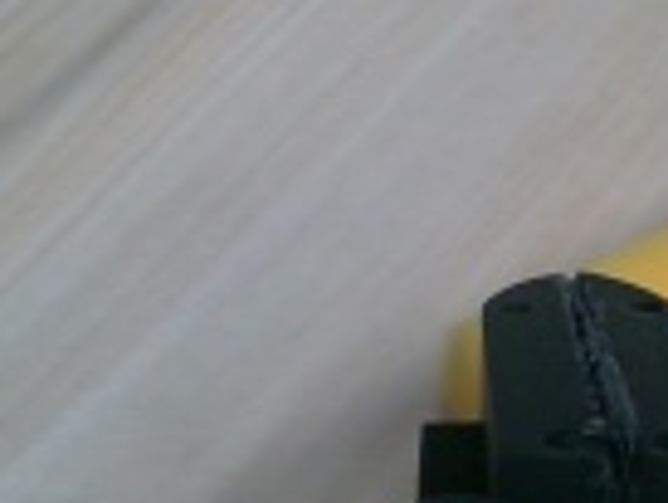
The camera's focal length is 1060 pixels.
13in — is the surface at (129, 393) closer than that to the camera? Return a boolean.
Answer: True
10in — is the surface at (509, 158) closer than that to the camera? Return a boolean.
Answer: True
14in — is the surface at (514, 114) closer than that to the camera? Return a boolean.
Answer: True
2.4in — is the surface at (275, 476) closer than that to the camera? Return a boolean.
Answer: False
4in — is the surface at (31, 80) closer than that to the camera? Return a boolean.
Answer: False
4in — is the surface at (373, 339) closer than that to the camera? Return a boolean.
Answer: False
